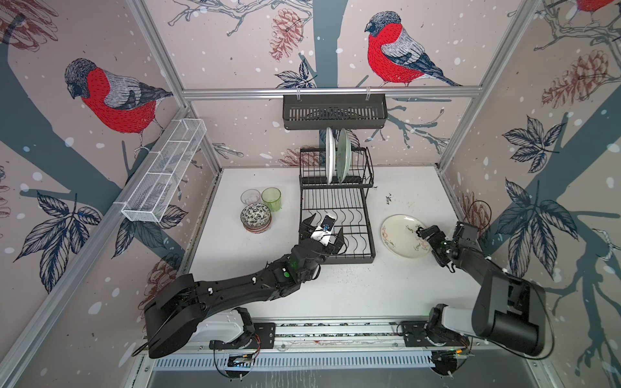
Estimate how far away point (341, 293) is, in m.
0.840
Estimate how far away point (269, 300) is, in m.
0.576
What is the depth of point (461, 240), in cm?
71.3
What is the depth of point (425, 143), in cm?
117.3
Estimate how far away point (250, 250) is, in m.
0.960
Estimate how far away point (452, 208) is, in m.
1.072
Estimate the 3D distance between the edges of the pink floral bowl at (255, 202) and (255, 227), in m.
0.103
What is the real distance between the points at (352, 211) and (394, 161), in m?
0.428
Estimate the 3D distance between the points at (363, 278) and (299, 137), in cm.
69.9
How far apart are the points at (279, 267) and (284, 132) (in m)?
0.706
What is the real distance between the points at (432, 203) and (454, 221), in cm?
11.6
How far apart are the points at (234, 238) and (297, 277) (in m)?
0.483
